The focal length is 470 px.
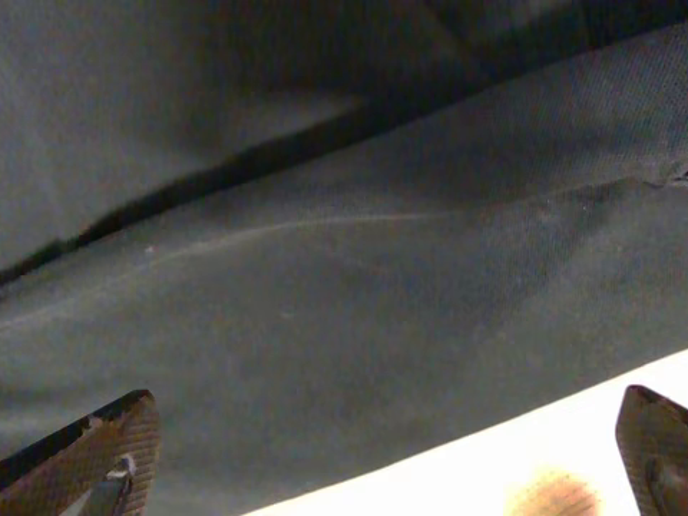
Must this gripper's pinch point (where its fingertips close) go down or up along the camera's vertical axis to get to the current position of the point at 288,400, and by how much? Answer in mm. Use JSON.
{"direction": "down", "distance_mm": 23}

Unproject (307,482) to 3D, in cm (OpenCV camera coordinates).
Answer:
(-1.5, 9.6, 20.2)

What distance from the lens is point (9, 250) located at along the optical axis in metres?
0.19

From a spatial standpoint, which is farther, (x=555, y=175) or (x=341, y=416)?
(x=341, y=416)

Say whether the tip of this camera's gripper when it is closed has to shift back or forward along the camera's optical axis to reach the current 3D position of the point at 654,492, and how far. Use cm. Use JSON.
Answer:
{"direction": "back", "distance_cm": 1.7}

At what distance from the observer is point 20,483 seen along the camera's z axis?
68 millimetres

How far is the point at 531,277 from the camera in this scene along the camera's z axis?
15.3 centimetres

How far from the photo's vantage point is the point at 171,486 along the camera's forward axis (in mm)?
217

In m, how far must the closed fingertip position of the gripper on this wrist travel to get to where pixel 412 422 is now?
0.09

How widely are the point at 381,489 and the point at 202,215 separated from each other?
0.13 meters

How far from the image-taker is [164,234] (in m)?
0.17

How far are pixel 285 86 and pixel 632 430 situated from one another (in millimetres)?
131

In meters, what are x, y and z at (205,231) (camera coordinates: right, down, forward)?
(-0.048, -0.009, 0.169)

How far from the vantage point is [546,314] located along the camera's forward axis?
0.514 feet

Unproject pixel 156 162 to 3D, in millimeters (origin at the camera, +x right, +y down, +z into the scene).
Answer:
(-64, -33, 165)

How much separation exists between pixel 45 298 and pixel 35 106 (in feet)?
0.24

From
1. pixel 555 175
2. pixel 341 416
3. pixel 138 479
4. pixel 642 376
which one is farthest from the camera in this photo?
pixel 341 416

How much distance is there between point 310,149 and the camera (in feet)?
0.51

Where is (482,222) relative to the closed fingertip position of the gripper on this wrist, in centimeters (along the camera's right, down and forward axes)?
(3.8, -4.6, 5.6)

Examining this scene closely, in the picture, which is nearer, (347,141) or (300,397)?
(347,141)

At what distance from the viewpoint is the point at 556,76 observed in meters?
0.13

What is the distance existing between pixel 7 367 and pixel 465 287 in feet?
0.64

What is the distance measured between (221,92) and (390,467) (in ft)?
0.51

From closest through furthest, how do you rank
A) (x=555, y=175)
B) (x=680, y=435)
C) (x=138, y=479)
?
(x=680, y=435) < (x=138, y=479) < (x=555, y=175)

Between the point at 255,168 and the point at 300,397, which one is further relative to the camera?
the point at 300,397

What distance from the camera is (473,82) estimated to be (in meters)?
0.14

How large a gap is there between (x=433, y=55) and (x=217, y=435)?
17.0 centimetres
